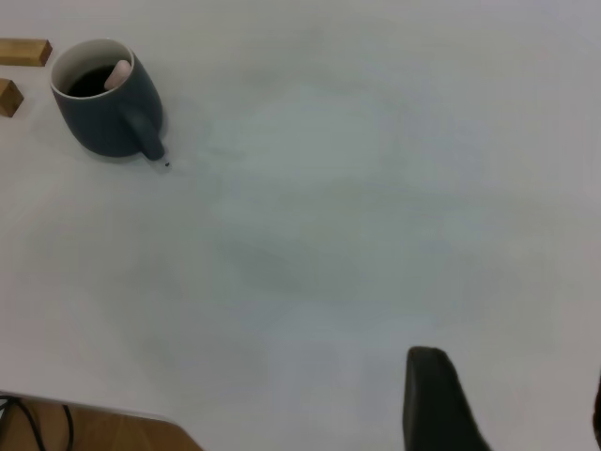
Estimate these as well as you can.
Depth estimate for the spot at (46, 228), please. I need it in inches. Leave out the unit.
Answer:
22.3
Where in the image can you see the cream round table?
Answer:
Not in view.
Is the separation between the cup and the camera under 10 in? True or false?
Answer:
False.
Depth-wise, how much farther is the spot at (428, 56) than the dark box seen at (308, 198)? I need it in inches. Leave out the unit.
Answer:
Dark box not found.
